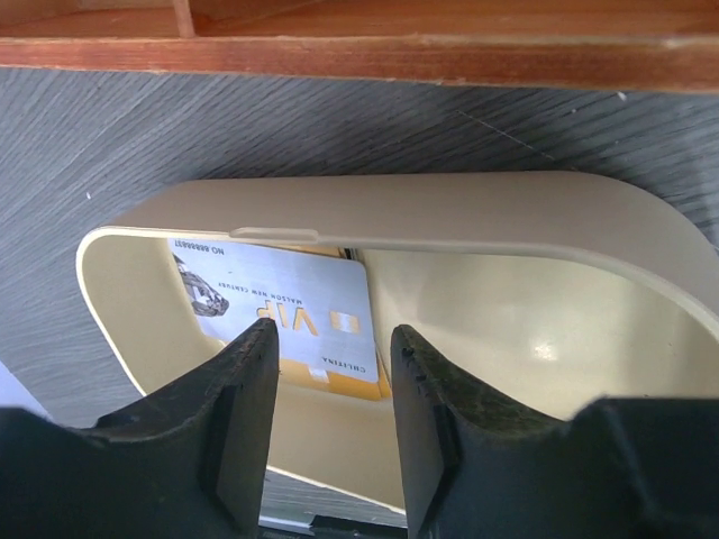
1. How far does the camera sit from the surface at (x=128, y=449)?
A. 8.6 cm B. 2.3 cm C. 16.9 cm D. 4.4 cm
D.
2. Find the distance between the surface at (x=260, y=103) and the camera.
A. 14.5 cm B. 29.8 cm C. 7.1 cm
A.
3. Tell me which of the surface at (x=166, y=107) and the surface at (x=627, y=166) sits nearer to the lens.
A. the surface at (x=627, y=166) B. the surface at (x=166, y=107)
A.
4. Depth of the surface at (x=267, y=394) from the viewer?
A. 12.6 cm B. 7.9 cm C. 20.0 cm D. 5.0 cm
A.
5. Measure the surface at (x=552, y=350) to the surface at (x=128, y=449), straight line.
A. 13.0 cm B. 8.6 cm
A.
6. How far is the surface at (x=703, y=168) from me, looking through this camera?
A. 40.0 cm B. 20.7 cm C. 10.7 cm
C.
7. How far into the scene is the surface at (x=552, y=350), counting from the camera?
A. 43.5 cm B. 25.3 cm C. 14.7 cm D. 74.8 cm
C.
